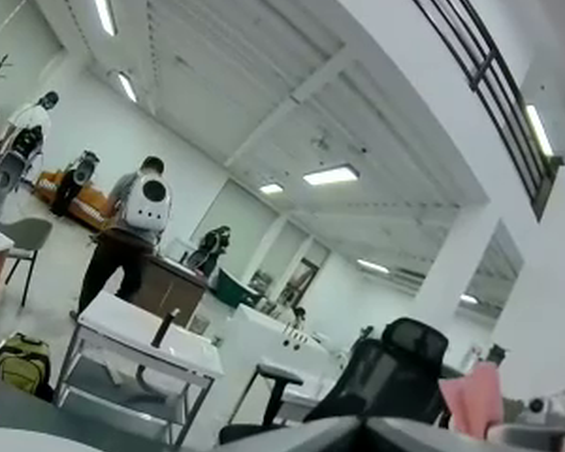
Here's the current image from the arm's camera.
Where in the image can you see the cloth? <471, 396>
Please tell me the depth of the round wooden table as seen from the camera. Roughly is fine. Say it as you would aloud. Not in frame
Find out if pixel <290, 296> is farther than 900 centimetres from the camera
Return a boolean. False
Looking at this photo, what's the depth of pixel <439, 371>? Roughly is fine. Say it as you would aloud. Ninety-nine centimetres
